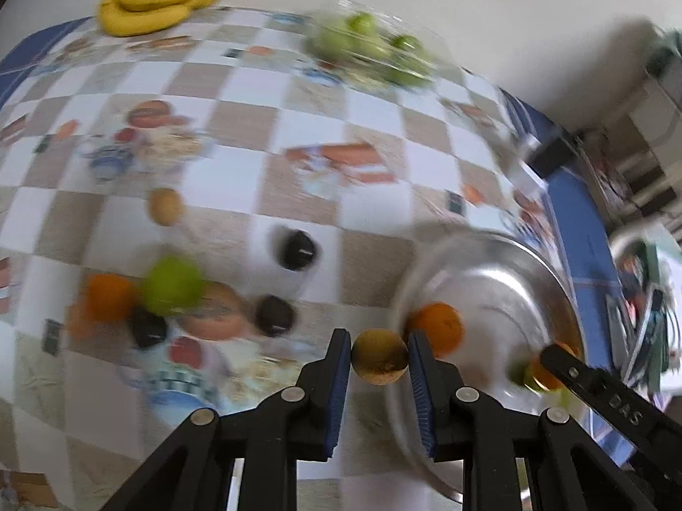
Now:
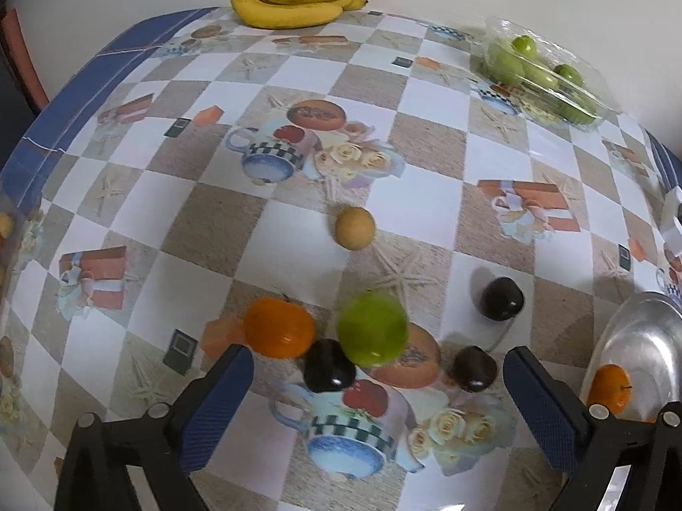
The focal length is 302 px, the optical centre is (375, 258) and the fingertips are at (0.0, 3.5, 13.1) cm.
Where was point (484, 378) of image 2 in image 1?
[283, 323]
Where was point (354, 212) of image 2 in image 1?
[163, 194]
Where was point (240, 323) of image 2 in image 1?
[89, 304]
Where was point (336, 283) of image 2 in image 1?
[155, 256]
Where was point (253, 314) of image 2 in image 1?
[92, 292]
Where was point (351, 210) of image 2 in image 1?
[161, 192]
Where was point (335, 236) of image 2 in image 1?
[153, 217]
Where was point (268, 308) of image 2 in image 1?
[98, 283]
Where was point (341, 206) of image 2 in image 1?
[157, 191]
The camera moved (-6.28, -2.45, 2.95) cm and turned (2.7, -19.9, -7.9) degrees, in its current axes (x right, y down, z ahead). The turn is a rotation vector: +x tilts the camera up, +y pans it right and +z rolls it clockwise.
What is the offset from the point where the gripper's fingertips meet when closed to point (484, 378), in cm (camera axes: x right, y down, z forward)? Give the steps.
Same point in image 1: (283, 323)
Lens distortion: too large to triangulate
Depth by eye ≈ 15.4 cm
Right of the camera ≈ 6.2 cm
Down from the camera ≈ 6.8 cm
Offset = (right, down, depth) - fingertips = (6.2, 6.8, 15.4) - (0.0, 3.5, 13.1) = (6.2, 3.3, 2.3) cm
Is that point where the fingertips would close? no
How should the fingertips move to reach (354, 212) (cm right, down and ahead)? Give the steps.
Same point in image 1: (163, 194)
Lens distortion: too large to triangulate
Depth by eye ≈ 18.1 cm
Right of the camera = (x - centre x) · depth / focal length = (354 - 375) · 18.1 / 302 = -1.3 cm
Down from the camera = (y - centre y) · depth / focal length = (212 - 258) · 18.1 / 302 = -2.8 cm
Offset = (right, down, depth) - fingertips = (-1.3, -2.8, 18.1) - (0.0, 3.5, 13.1) = (-1.3, -6.3, 5.0) cm
Is that point where the fingertips would close? no
